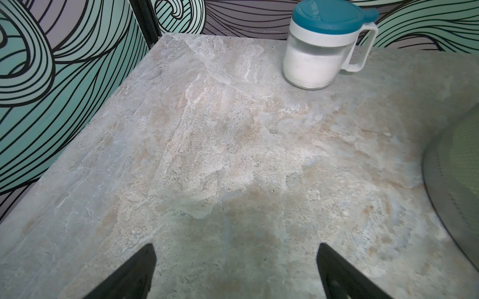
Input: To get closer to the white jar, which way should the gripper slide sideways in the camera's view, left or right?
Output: right
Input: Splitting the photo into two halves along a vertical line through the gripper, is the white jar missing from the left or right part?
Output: left
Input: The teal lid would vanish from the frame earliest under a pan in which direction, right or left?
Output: left
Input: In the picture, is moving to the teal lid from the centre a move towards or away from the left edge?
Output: away from
